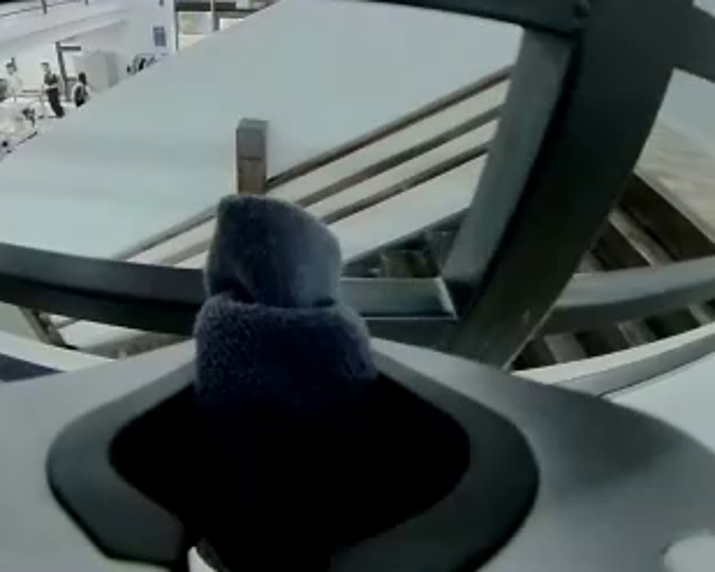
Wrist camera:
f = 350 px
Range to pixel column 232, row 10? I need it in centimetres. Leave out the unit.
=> 542.3
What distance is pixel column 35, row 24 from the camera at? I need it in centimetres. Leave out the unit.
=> 264.0
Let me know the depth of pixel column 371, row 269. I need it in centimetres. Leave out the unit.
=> 208.6
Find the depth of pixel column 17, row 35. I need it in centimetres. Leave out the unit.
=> 238.4
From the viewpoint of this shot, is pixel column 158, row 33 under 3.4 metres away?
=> no
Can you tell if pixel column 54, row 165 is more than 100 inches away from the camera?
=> no
